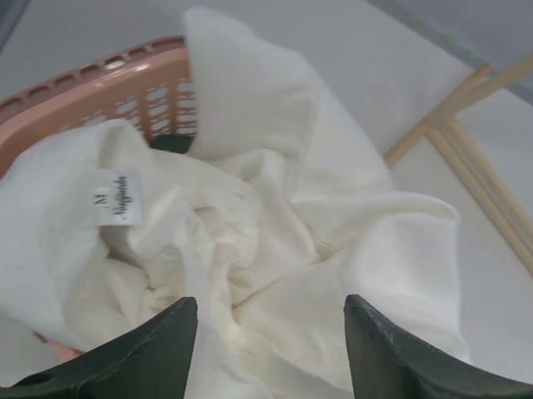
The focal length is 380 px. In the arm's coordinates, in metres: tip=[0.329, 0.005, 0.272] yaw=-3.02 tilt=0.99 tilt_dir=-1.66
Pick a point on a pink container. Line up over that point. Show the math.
Pink container: at (141, 85)
Going straight down, the gripper lands at: (232, 296)
Gap right in the picture ≈ -0.060 m
Gap up in the picture ≈ 0.136 m
Picture right, in the arm's axes = (cos(yaw), sin(yaw)) = (cos(-3.02), sin(-3.02)) = (-0.993, -0.121)
Picture up, in the arm's axes = (-sin(yaw), cos(yaw)) = (0.121, -0.993)
Move = gap right × picture right + gap up × picture up = -0.060 × (-0.993, -0.121) + 0.136 × (0.121, -0.993) = (0.076, -0.128) m
Target = tip + move = (0.329, 0.005) + (0.076, -0.128) = (0.405, -0.123) m
Distance to move = √(0.076² + (-0.128)²) = 0.149 m
Lined up to begin with (within 0.02 m)? 0.149 ≥ 0.02, so no
